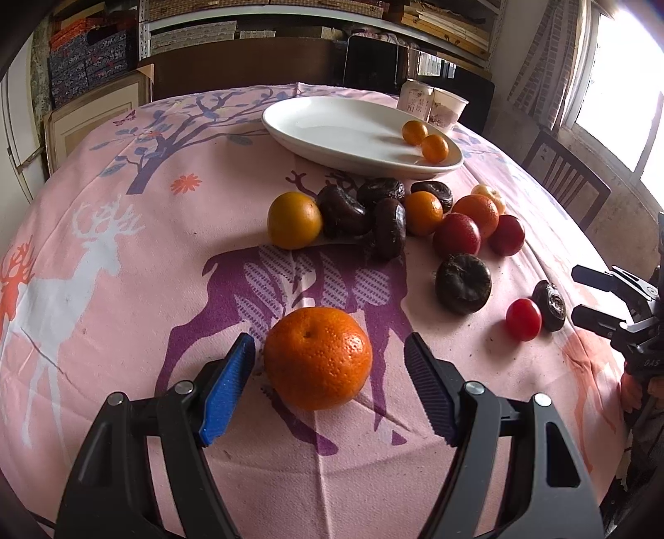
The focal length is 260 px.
- Measuring each object's horizontal distance from the right edge of the image, which is closer, the dark brown fruit at x=462, y=277 or the larger orange at x=316, y=352?
- The dark brown fruit.
- Which direction, right or left as seen in the image, should the dark brown fruit at x=462, y=277 be nudged to get it closer to the larger orange at x=316, y=352?
- Left.
- If a background remover erased everything farther away than the nearer of the larger orange at x=316, y=352 and the dark brown fruit at x=462, y=277, would the larger orange at x=316, y=352 be erased?
- No.
- To focus on the larger orange at x=316, y=352 instead of the round orange at x=480, y=208, should a photographer set the lens nearer or farther?
- Nearer.
